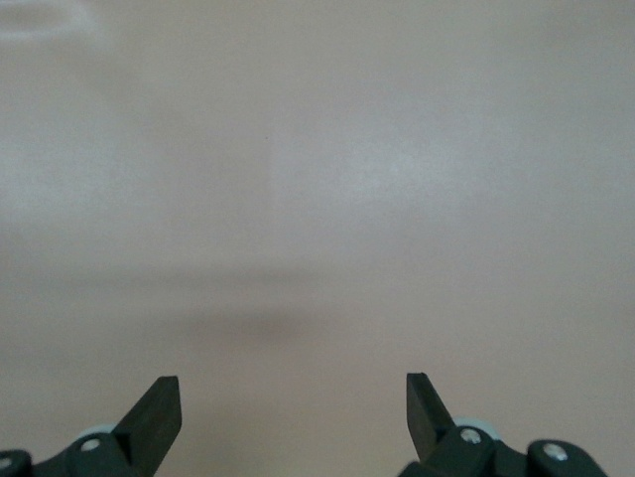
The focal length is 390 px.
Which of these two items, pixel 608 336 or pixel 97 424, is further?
pixel 97 424

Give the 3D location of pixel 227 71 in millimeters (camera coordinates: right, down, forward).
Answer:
(-151, -276, 624)

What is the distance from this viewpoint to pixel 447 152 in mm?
620

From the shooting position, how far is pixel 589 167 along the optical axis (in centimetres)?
61.3

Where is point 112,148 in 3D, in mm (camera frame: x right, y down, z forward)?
(-349, -154, 641)

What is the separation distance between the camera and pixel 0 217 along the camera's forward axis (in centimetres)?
65.7

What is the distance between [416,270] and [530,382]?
27.2cm

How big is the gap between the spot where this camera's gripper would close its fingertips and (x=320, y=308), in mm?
487

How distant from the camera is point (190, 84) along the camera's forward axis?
0.628 meters

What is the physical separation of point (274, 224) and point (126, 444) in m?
0.534

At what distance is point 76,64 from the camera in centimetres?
63.3

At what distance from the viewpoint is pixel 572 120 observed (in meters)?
0.608

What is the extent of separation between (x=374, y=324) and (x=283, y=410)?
220 mm

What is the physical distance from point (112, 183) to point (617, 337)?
2.899ft

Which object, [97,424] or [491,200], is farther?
[97,424]

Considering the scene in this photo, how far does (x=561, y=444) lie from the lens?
98 millimetres

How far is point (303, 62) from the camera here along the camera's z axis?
24.35 inches

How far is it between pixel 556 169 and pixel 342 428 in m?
0.560

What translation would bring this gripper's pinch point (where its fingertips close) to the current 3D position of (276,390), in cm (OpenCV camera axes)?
(-6.5, 19.9, 49.7)

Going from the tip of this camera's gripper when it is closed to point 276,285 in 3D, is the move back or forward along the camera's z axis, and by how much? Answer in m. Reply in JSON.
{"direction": "forward", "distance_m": 0.484}

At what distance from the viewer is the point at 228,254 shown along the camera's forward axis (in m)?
0.647

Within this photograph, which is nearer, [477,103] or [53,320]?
[477,103]

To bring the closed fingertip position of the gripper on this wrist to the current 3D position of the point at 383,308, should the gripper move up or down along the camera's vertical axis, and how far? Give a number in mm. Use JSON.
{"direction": "down", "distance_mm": 55}

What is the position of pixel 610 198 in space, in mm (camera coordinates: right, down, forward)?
(470, -68, 615)

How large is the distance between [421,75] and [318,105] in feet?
0.560
